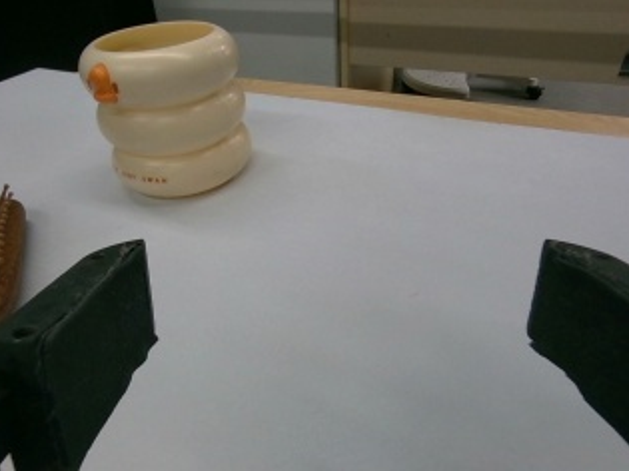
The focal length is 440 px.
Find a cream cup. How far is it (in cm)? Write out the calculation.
Position in the image: (152, 66)
Opposite edges: (82, 78), (235, 52)
Size in the image = √((235 - 82)² + (78 - 52)²) = 155 px
True size ≈ 9.5 cm
Depth = focal length × true size / size in the image = 440 × 9.5 / 155 = 27.0 cm
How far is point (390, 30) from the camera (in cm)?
136.8
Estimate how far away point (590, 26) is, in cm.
113.1
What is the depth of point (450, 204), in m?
0.278
